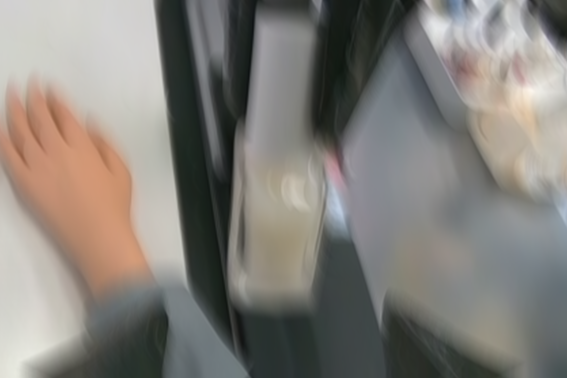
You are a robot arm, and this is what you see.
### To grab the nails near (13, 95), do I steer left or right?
left

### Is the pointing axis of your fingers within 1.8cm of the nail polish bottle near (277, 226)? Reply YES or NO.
NO

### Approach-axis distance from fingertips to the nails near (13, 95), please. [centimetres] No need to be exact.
approximately 30cm

